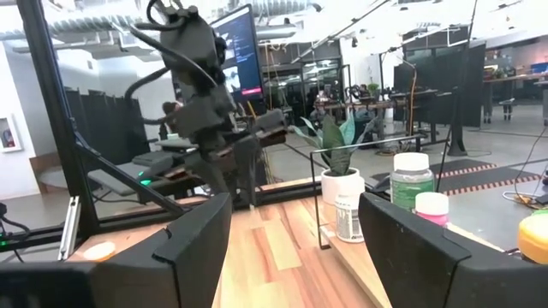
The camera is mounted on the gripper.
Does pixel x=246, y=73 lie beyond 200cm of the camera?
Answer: No.
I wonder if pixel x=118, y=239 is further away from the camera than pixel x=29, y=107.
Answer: No.
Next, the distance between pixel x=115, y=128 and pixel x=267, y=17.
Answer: 312cm.
